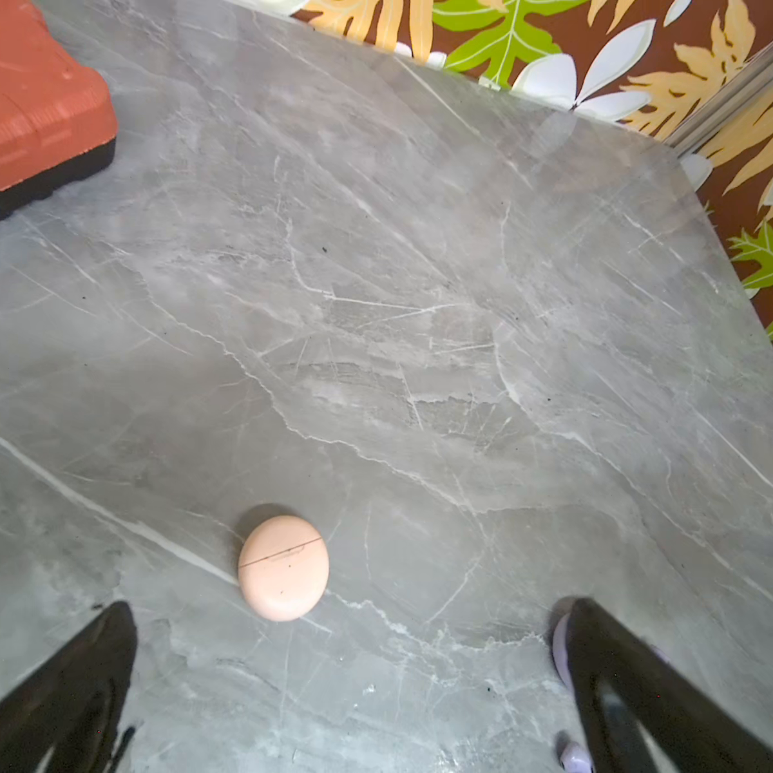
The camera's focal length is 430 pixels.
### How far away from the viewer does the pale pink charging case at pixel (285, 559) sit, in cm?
Roughly 23.3 centimetres.

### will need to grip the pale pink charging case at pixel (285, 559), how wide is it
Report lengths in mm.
Roughly 48 millimetres.

